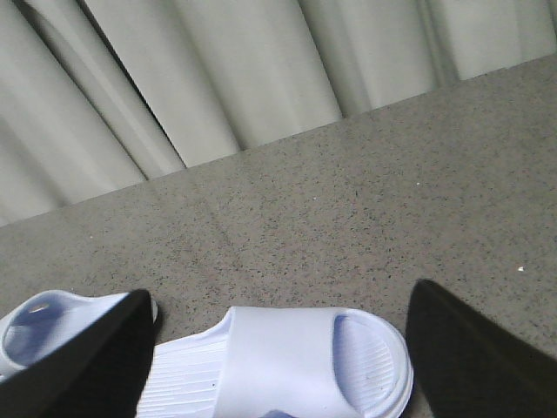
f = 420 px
Tell me how the hand must move, in its own frame, to be at the slipper at (302, 361). No need to be exact.
15 millimetres to the right, 132 millimetres down and 133 millimetres forward to get there.
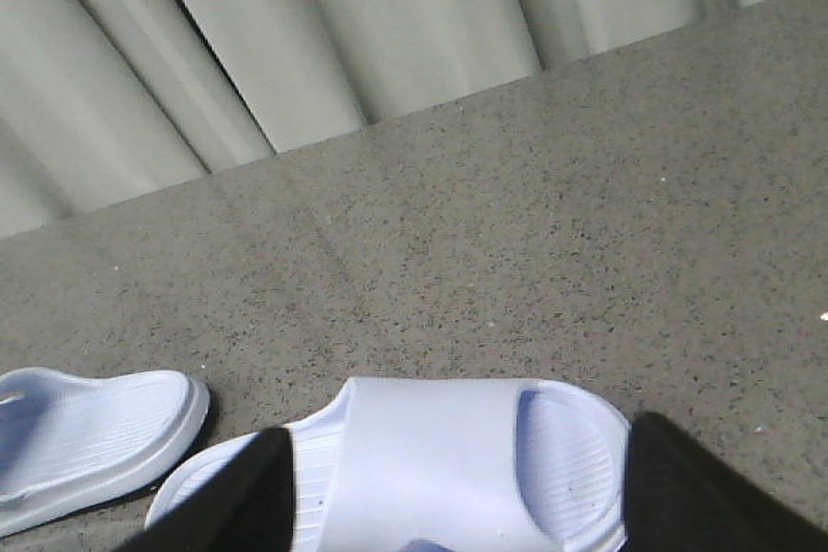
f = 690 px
Tell me how the hand must move, in its own frame, to be at the slipper at (465, 488). No need to be exact.
3 millimetres to the right, 105 millimetres down and 134 millimetres forward to get there.
